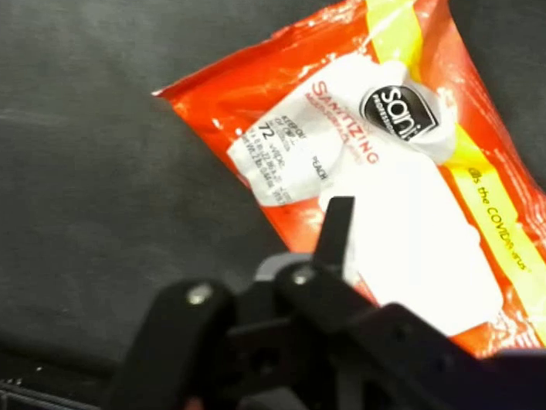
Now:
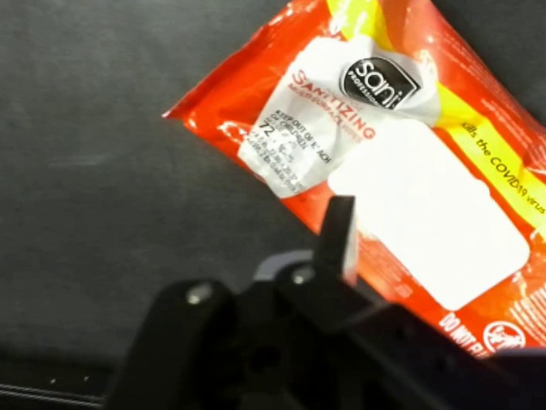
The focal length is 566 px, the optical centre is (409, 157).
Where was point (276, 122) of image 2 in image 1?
[279, 127]
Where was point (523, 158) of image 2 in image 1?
[519, 213]
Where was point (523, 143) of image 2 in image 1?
[522, 199]
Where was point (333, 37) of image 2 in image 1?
[364, 55]
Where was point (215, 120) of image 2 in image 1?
[209, 110]
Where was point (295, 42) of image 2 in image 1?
[319, 50]
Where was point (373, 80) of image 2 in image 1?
[396, 108]
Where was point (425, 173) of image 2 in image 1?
[420, 209]
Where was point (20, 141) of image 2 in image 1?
out of view
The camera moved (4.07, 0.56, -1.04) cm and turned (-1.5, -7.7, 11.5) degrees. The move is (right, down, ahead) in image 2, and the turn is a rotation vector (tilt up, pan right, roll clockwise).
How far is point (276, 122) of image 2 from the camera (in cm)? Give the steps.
In image 1: (279, 127)
Lens distortion: small
Without the rotation = (279, 127) rotated by (1.5, 7.7, -11.5) degrees = (352, 131)
Parallax in x = 352 − 276 = 76 px
Pixels from centre = 352 − 409 = -57 px
Depth = (focal length × move right − pixels from centre × move ahead) / parallax = (566 × 4.07 − (-57) × (-1.04)) / 76 = (2303.62 − 59.28) / 76 = 2244.34 / 76 = 29.5 cm
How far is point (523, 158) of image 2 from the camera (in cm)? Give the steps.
In image 1: (519, 213)
Lens distortion: small
Without the rotation = (519, 213) rotated by (1.5, 7.7, -11.5) degrees = (608, 168)
Parallax in x = 608 − 523 = 85 px
Pixels from centre = 608 − 409 = 199 px
Depth = (focal length × move right − pixels from centre × move ahead) / parallax = (566 × 4.07 − 199 × (-1.04)) / 85 = (2303.62 − (-206.96)) / 85 = 2510.58 / 85 = 29.5 cm
